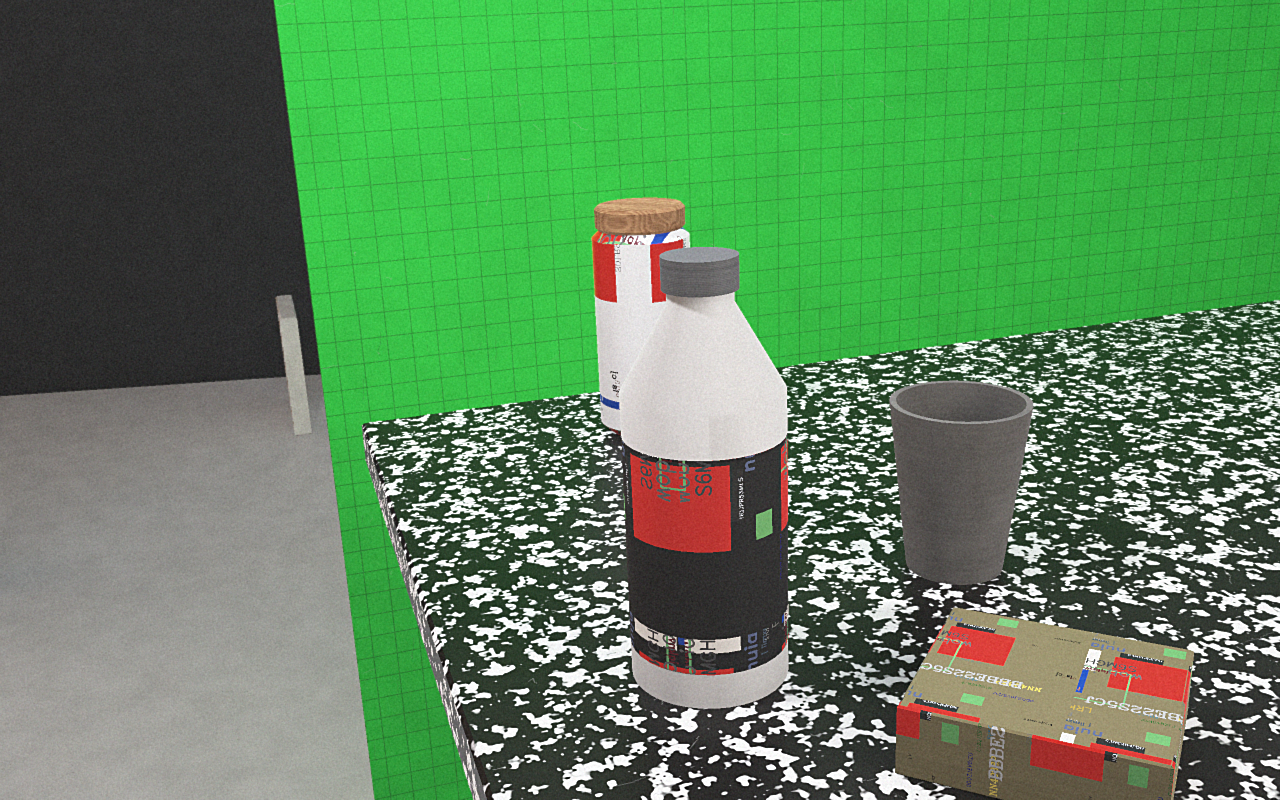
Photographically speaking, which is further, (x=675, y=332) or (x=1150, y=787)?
(x=675, y=332)

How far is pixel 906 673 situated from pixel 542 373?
0.77 metres

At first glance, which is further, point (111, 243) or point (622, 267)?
point (111, 243)

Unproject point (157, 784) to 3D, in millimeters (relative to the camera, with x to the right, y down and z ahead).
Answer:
(-619, 493, 1570)

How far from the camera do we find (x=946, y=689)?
0.44 meters

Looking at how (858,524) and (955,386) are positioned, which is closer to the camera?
(955,386)

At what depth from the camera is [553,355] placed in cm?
122.9

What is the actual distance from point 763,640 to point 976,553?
140mm

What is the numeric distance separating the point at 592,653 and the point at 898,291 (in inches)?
34.92

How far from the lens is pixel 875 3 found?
1229mm

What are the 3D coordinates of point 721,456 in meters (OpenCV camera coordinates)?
(0.030, 0.021, 0.451)

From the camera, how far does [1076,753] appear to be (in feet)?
1.32

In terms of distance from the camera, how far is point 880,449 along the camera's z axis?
75.1cm

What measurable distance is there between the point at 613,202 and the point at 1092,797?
0.48 metres

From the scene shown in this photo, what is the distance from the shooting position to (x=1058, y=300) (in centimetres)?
139.8

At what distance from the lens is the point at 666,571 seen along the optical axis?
1.540 ft

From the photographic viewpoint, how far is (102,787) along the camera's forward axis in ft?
5.15
